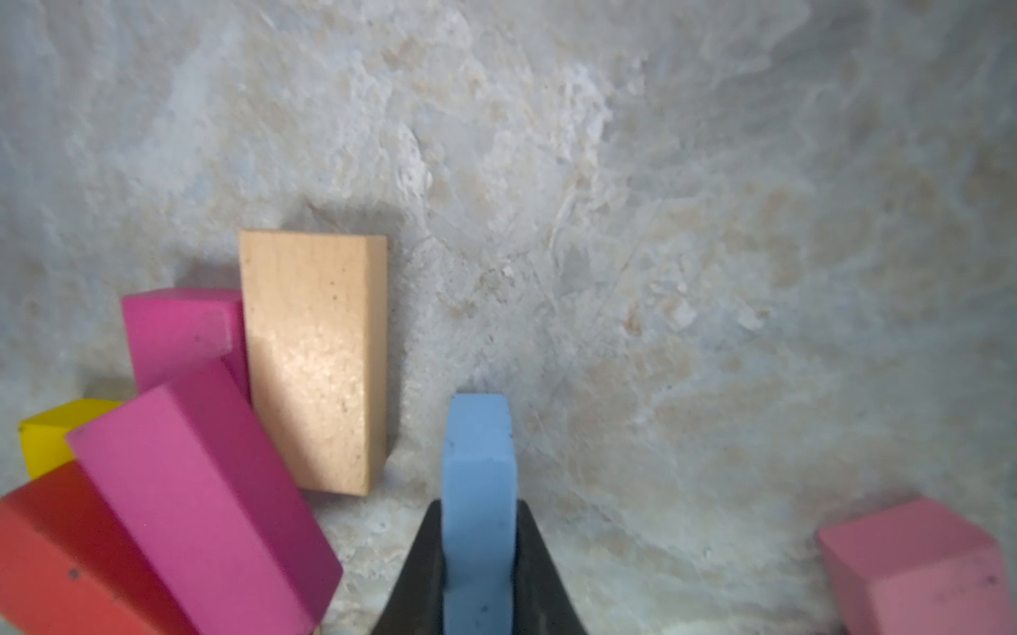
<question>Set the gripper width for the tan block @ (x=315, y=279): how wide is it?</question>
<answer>Somewhere near 3.2 centimetres.</answer>
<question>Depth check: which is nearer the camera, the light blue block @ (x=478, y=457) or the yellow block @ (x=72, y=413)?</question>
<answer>The light blue block is nearer the lens.</answer>
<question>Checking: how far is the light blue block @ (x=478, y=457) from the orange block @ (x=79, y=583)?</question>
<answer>Looks like 9.9 centimetres.</answer>
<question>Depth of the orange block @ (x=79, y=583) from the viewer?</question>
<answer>Somewhere near 8.2 centimetres.</answer>
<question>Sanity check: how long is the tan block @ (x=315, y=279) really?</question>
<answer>Around 5.9 centimetres long.</answer>
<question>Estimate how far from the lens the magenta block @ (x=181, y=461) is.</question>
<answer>I'd estimate 7.4 centimetres.</answer>
